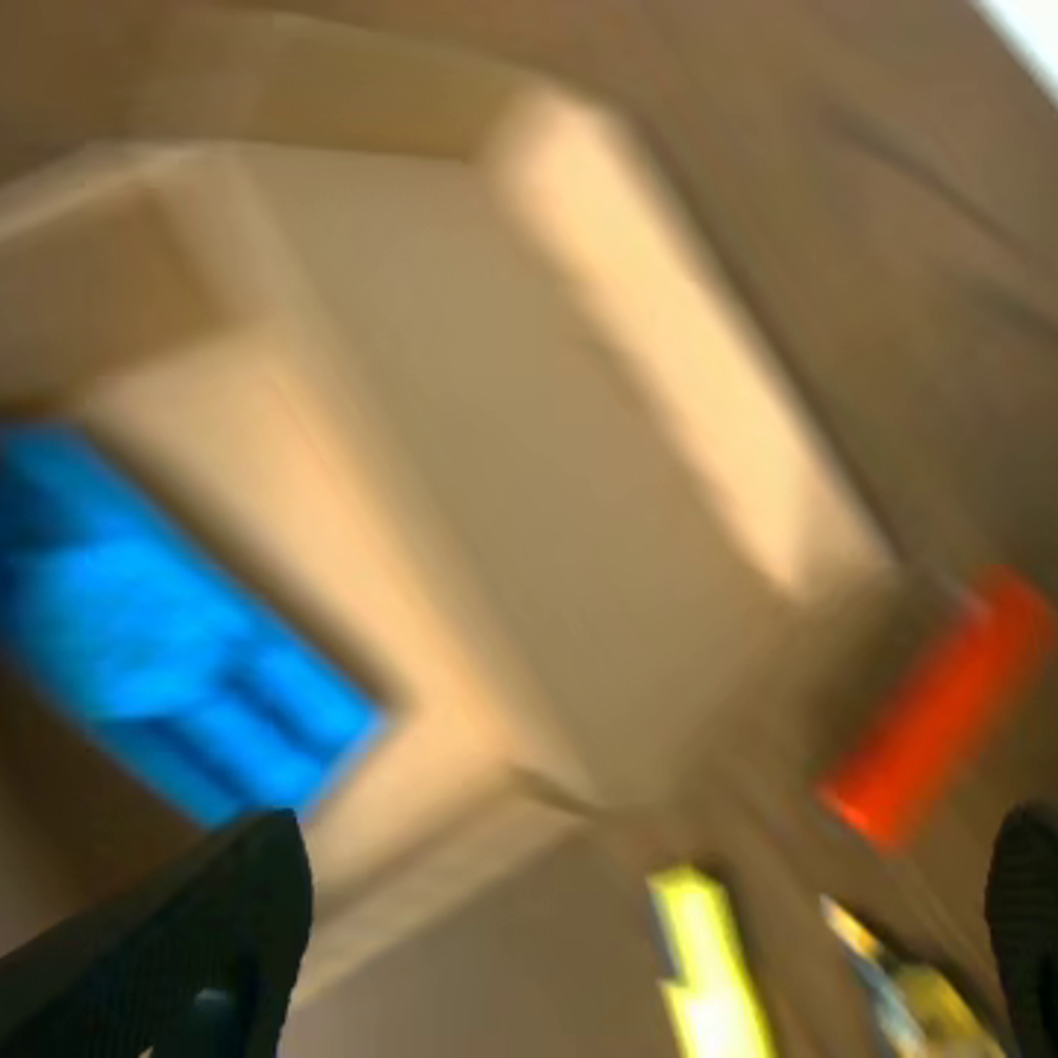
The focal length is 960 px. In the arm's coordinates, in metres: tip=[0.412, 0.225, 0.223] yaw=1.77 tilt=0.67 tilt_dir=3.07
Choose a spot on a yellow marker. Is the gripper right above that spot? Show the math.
Yellow marker: at (712, 1000)
Where the gripper would land: (500, 775)
Gap right in the image ~ 0.069 m
Gap up in the image ~ -0.070 m
Image right, in the arm's axes = (cos(yaw), sin(yaw)) = (cos(1.77), sin(1.77)) = (-0.198, 0.980)
Image up, in the arm's axes = (-sin(yaw), cos(yaw)) = (-0.980, -0.198)
Move = gap right * image right + gap up * image up = 0.069 * (-0.198, 0.980) + (-0.070) * (-0.980, -0.198) = (0.055, 0.081) m
New position = tip + move = (0.412, 0.225) + (0.055, 0.081) = (0.467, 0.306) m
Distance to move = sqrt(0.055**2 + 0.081**2) = 0.098 m
Lined up (within 0.02 m)? 0.098 >= 0.02, so no
